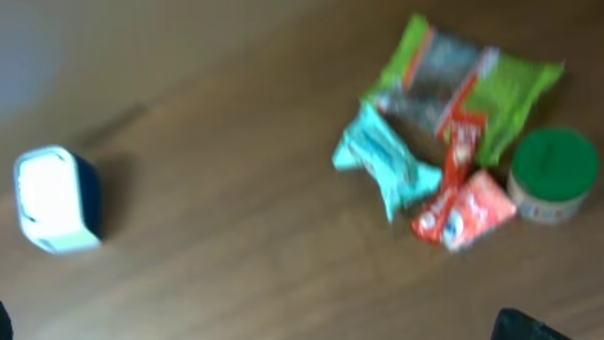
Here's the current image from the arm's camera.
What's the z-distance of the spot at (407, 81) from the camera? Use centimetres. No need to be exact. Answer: Measured from the camera, the spot at (407, 81) is 60 cm away.
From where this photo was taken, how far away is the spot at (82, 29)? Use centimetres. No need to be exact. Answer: The spot at (82, 29) is at a depth of 56 cm.
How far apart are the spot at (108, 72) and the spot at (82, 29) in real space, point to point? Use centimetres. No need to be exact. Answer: Going straight from the spot at (108, 72) to the spot at (82, 29) covers 8 cm.
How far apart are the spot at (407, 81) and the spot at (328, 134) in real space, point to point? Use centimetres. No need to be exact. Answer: The Euclidean distance from the spot at (407, 81) to the spot at (328, 134) measures 11 cm.
